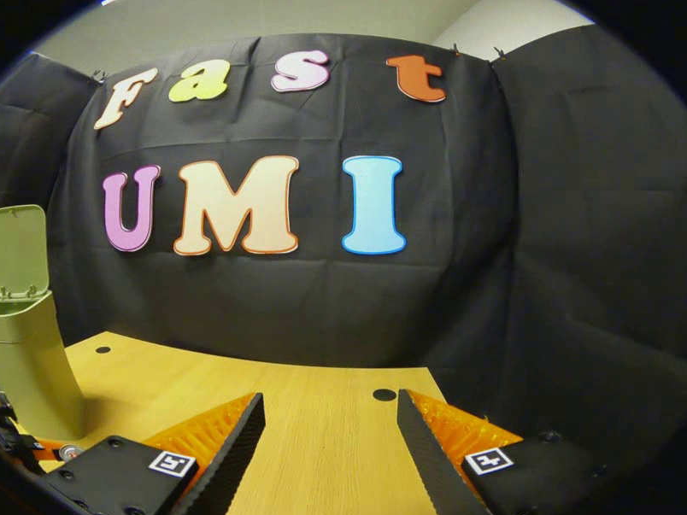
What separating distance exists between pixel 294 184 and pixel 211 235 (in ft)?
0.906

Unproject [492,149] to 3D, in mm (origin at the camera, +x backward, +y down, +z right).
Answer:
(-763, -414, 481)

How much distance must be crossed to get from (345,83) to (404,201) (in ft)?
1.635

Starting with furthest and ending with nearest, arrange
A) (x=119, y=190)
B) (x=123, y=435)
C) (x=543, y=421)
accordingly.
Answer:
(x=119, y=190), (x=543, y=421), (x=123, y=435)

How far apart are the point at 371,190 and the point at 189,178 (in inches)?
20.74

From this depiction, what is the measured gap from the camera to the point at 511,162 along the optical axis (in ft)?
2.518

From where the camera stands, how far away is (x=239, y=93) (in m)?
0.738

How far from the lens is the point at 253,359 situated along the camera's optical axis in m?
0.741

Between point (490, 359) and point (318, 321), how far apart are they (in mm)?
594

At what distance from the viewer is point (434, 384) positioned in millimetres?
623

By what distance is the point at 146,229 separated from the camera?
27.91 inches

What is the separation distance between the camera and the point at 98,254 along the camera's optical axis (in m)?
0.682

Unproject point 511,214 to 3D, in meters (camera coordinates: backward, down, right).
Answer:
(-0.767, -0.169, 0.525)

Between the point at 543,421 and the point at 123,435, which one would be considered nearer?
the point at 123,435

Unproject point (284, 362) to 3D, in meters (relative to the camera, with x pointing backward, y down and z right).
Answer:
(-0.740, 0.338, -0.169)

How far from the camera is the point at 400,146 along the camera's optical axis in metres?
0.749

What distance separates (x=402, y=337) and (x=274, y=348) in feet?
1.194

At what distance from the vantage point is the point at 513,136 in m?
0.770

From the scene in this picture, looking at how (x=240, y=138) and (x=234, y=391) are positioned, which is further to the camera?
(x=240, y=138)

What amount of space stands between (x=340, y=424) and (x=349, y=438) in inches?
1.78

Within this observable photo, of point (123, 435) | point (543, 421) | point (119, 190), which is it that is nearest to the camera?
point (123, 435)

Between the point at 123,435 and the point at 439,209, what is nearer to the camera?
the point at 123,435

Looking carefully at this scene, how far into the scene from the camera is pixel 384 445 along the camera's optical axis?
0.386m
